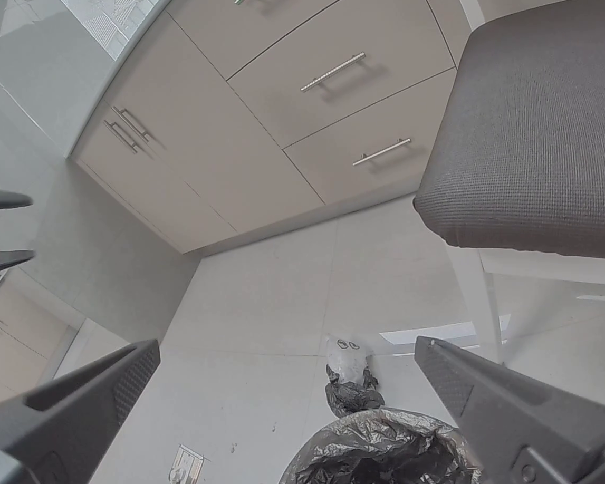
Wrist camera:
Does the camera see the point at (x=485, y=216) from a shorter distance than the point at (x=199, y=292)? True or false?

true

distance from camera to the point at (x=368, y=123), in millimeters? Number only.

582

In terms of distance from the camera, by what margin does the point at (x=127, y=191) exceed the point at (x=326, y=141), in millimeters? Number only.

305

